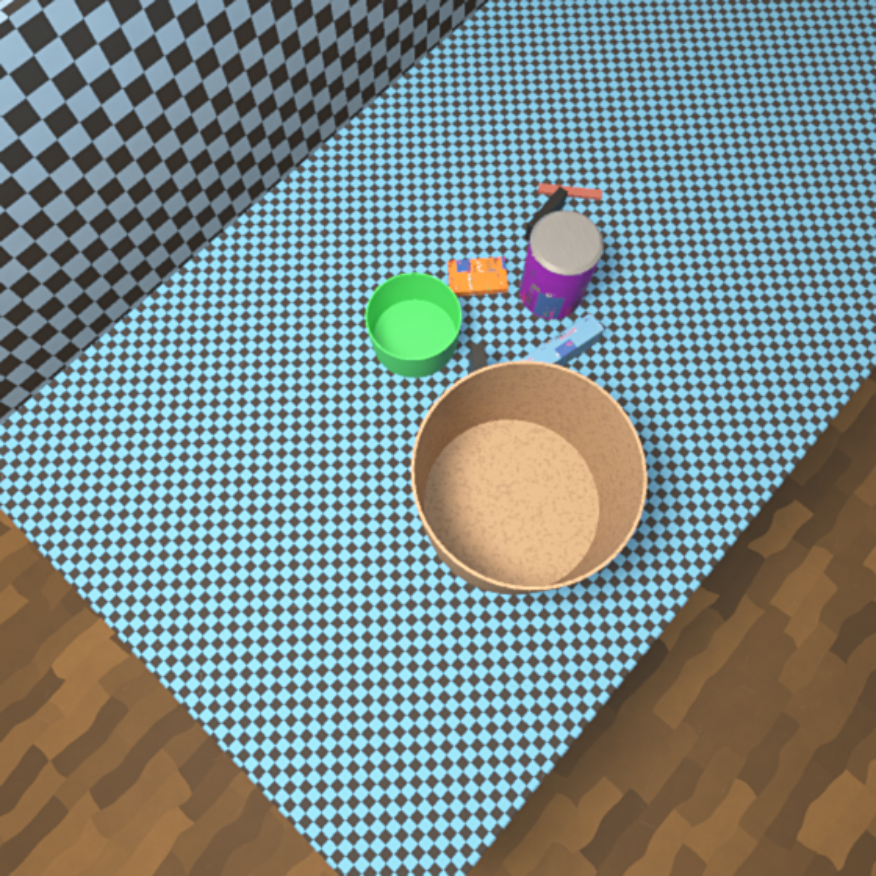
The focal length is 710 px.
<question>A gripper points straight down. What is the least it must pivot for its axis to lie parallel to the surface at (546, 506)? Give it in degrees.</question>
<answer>90 deg</answer>
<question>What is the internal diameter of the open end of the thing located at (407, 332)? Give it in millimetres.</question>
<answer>98 millimeters</answer>
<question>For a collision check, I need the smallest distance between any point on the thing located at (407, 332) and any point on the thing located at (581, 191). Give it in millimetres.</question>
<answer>191 millimeters</answer>
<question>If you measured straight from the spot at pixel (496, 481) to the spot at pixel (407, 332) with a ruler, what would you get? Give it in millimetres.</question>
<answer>198 millimeters</answer>
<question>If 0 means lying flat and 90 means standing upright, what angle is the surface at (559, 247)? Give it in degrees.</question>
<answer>0 deg</answer>
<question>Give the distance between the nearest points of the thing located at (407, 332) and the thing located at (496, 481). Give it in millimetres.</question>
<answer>68 millimeters</answer>
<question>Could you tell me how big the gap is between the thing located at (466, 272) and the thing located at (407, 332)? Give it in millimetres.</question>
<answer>17 millimeters</answer>
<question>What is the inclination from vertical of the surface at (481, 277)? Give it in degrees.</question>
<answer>90 deg</answer>
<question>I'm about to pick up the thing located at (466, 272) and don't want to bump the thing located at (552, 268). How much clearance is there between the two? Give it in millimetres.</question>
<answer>13 millimeters</answer>
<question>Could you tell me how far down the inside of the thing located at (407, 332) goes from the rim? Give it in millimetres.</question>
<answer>55 millimeters</answer>
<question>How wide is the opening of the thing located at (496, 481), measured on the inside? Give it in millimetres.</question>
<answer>197 millimeters</answer>
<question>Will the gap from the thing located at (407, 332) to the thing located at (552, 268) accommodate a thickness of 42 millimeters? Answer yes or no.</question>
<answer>yes</answer>
